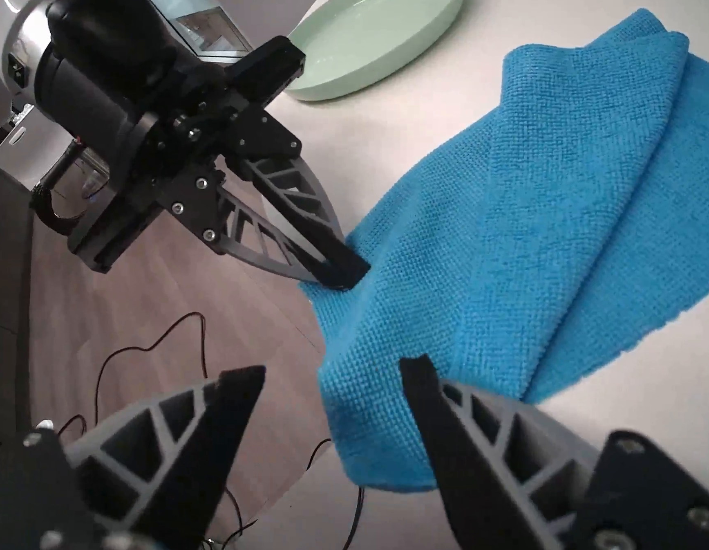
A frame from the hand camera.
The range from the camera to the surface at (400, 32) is 31 cm.
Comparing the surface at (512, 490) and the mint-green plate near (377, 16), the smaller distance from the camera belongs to the surface at (512, 490).
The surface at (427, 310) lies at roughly 16 cm from the camera.
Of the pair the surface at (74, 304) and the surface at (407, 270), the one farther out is the surface at (74, 304).
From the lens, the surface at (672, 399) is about 11 cm away.
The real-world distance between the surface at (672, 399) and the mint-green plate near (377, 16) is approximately 37 cm.
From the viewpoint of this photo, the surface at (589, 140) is 17 cm away.
